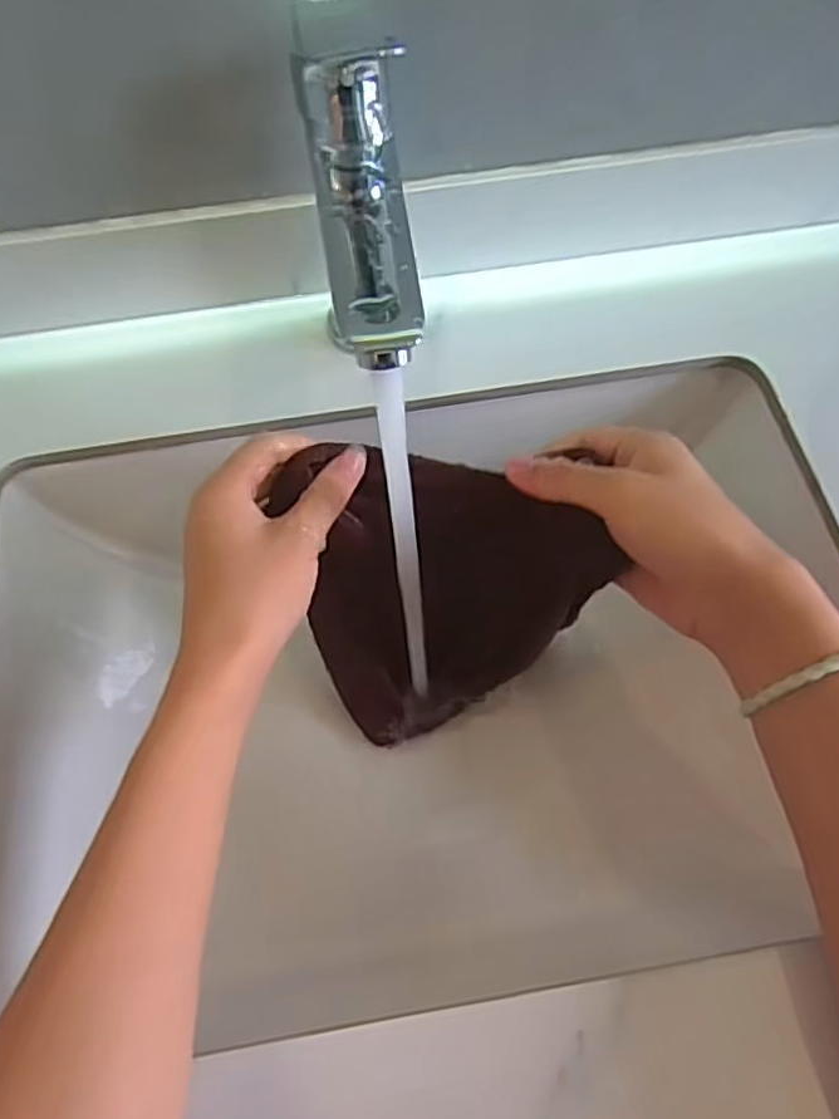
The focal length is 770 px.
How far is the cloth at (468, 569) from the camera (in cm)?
44.4
